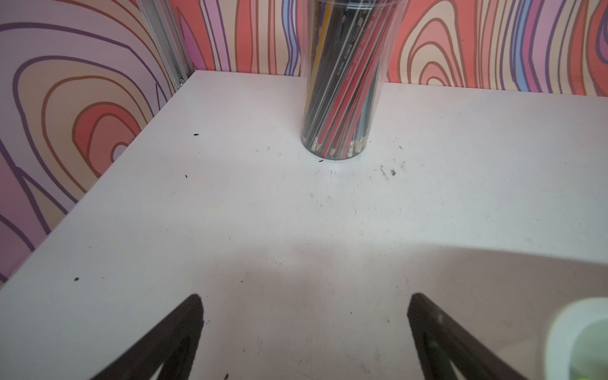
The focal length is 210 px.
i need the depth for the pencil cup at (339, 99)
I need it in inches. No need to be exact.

8

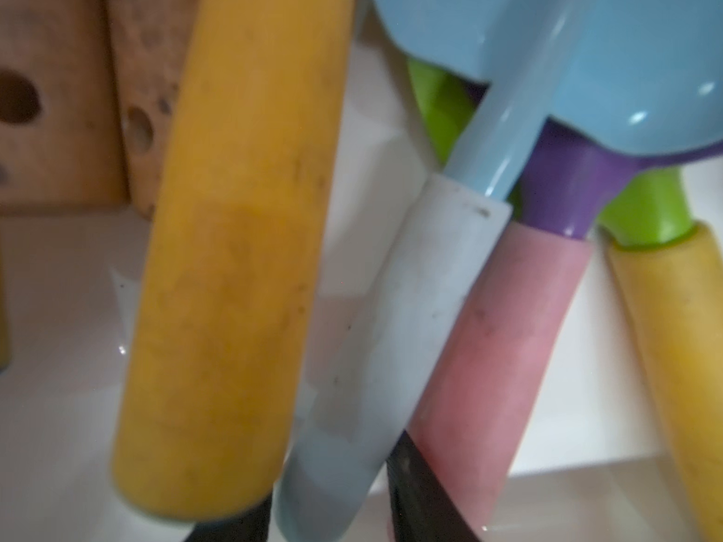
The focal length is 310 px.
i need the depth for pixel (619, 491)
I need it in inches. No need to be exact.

4

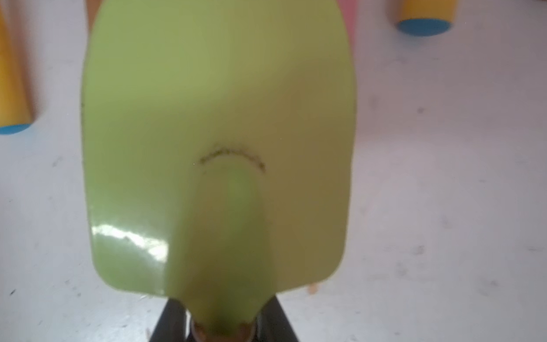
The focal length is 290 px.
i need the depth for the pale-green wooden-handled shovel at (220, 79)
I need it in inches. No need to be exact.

3

